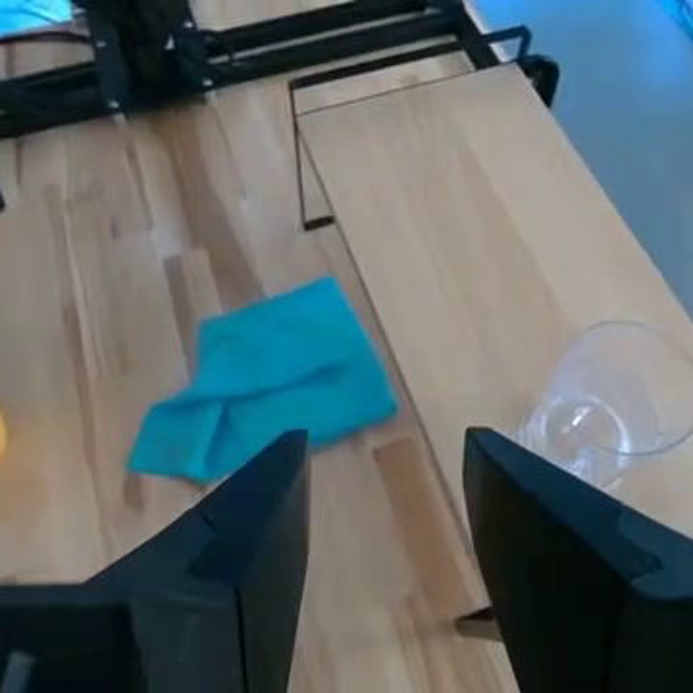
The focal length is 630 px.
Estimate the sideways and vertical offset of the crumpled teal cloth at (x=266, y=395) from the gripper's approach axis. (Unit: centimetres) The in-plane displacement from the gripper axis to the crumpled teal cloth at (x=266, y=395) amounts to 7.1 centimetres to the left and 17.2 centimetres down.
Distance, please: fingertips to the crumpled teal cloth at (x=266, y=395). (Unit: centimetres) Measured from the fingertips, the crumpled teal cloth is 43.6 centimetres away.
